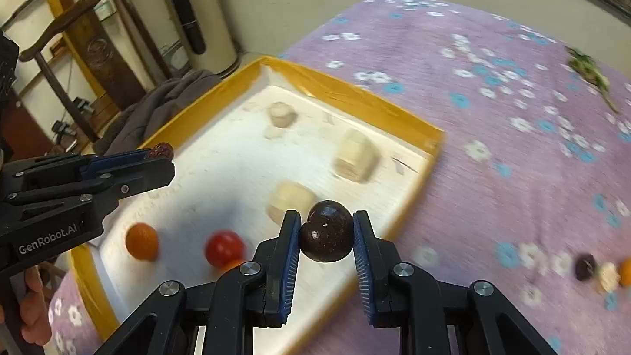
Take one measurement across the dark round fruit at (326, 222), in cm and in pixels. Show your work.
Real size ~ 2.7 cm
Edge pixels: (326, 200), (326, 262)
Size in pixels = 262 - 200 = 62 px
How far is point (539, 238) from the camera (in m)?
0.164
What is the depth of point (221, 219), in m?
0.218
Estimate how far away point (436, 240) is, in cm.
18.8
